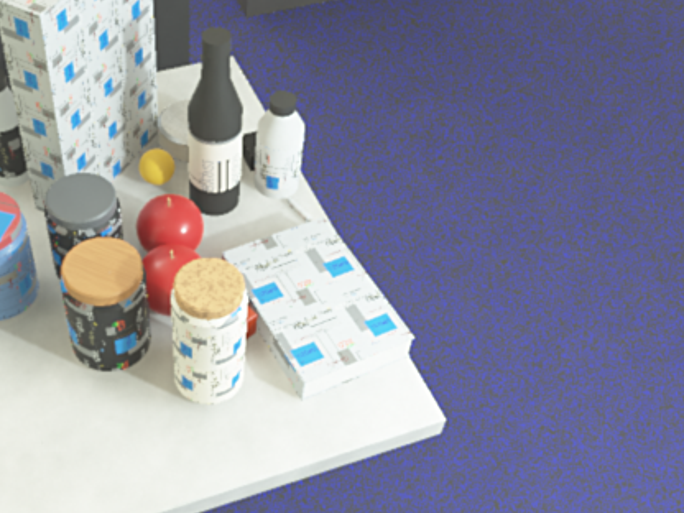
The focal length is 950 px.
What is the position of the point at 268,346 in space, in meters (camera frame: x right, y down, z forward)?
(-0.077, 0.094, 0.986)

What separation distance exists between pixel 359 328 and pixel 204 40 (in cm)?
32.9

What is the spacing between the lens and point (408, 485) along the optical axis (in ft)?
5.642

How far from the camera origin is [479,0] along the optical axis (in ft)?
9.030

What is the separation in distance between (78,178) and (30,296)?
136mm

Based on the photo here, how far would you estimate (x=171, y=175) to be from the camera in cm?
111.3

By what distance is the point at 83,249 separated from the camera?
888 mm

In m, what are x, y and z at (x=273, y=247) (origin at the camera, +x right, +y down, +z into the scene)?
(-0.075, -0.010, 1.037)

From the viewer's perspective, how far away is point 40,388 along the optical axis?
0.922 metres

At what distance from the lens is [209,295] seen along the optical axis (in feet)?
2.728

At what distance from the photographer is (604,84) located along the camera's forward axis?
100.47 inches

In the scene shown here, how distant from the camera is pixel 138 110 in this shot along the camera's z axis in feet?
3.652

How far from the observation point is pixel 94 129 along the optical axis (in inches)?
40.55

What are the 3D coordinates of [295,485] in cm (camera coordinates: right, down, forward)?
(-8.4, 41.1, 169.1)
